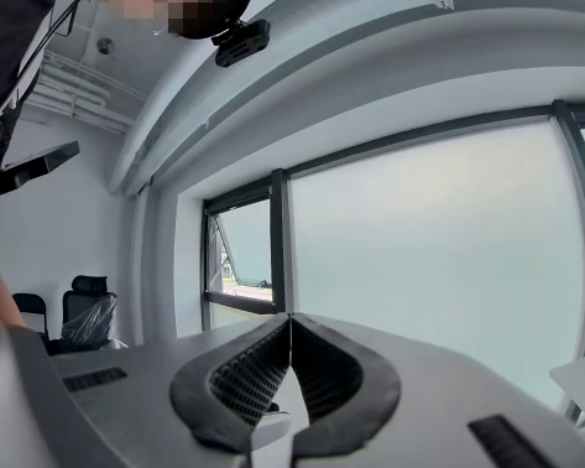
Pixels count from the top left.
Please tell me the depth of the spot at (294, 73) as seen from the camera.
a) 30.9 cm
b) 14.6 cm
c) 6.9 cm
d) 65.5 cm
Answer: d
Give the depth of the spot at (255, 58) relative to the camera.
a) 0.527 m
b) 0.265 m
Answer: a
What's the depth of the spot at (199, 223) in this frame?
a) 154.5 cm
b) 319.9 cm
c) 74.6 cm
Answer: a
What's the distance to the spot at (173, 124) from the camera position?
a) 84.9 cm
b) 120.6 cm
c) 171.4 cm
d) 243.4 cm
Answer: a
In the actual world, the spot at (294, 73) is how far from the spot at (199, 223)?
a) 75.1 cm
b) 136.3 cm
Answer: b
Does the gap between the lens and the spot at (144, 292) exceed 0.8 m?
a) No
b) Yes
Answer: b
